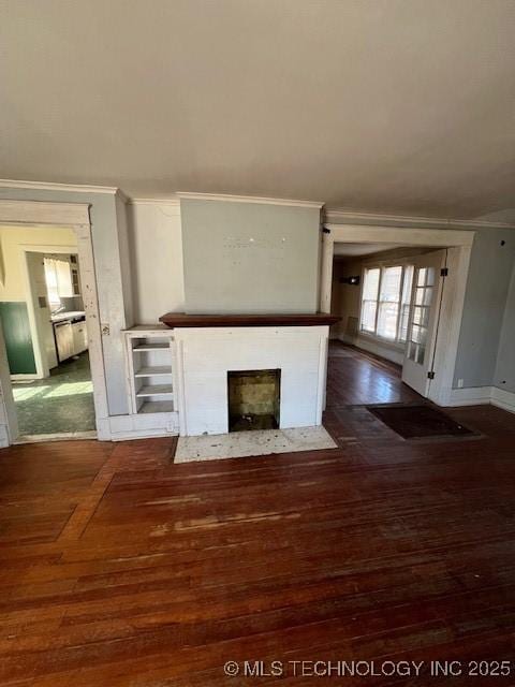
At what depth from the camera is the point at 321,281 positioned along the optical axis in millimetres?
3127

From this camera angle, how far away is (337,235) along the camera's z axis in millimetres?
3020

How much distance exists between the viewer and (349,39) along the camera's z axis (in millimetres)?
958

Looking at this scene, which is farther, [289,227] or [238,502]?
[289,227]

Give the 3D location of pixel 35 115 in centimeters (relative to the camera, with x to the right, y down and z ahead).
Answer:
(-116, -119, 138)

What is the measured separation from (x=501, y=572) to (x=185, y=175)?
3.32m

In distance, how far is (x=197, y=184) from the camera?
90.3 inches

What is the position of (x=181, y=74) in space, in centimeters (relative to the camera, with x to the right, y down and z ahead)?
(-32, -114, 112)

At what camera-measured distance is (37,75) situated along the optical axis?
1124mm

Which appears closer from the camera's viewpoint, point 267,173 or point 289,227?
point 267,173

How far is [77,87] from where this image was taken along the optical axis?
1.19 m

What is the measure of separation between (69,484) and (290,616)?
1882 mm

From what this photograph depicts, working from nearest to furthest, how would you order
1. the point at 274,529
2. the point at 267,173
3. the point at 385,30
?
1. the point at 385,30
2. the point at 274,529
3. the point at 267,173

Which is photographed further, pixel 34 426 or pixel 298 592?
pixel 34 426

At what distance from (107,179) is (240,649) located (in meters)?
3.10

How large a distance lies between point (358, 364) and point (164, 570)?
15.9 ft

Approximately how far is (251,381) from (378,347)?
413 cm

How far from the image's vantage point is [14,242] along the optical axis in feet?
13.1

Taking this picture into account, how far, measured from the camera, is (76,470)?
2277 millimetres

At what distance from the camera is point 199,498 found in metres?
1.97

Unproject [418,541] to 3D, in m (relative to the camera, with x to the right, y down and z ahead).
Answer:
(1.00, 1.23, 1.64)

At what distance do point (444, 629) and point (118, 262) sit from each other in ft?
10.6

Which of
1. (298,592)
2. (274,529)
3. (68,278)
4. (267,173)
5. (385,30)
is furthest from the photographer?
(68,278)
